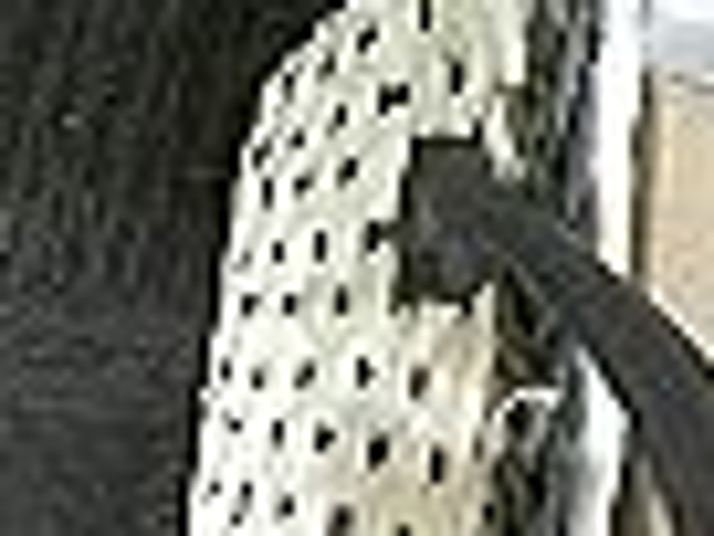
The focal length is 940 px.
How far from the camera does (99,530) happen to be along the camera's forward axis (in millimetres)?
454

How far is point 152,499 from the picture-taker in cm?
46.0

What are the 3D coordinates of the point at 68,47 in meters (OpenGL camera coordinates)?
(-0.120, 0.094, -0.423)

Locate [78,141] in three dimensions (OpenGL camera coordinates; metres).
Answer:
(-0.117, 0.055, -0.429)

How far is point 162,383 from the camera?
0.455 metres

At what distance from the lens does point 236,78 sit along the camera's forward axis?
0.448m

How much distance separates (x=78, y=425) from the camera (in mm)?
445

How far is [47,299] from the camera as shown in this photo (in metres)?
0.433

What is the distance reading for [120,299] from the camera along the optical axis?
444 mm

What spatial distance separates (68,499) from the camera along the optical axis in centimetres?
44.7

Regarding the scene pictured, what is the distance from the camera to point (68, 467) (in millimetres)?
445
